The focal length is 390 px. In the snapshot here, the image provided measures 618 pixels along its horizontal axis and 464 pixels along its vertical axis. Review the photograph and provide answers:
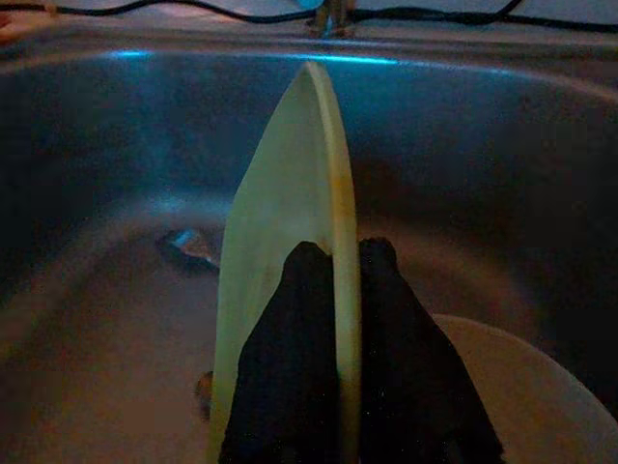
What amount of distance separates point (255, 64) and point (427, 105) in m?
0.15

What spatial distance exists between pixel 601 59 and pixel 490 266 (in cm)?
17.6

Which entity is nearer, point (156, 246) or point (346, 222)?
point (346, 222)

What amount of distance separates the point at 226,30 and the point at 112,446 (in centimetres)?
36.3

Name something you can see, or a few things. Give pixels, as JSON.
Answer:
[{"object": "pale dish", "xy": [512, 377]}]

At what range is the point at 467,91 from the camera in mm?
296

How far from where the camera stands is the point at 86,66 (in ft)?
1.09

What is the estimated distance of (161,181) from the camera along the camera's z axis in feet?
1.29

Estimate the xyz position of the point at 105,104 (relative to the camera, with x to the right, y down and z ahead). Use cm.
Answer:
(-18.3, -10.9, 34.5)

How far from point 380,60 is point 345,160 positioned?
26.2 centimetres

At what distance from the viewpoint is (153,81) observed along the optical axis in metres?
0.35

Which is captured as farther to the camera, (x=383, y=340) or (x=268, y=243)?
(x=268, y=243)

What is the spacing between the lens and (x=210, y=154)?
14.86 inches

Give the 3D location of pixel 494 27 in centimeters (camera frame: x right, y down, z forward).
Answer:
(16.8, -17.9, 34.6)

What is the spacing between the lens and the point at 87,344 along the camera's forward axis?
318 millimetres

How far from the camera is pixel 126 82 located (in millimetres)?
344

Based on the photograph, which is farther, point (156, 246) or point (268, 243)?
point (156, 246)

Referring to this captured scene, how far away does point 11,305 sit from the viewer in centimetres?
31.2
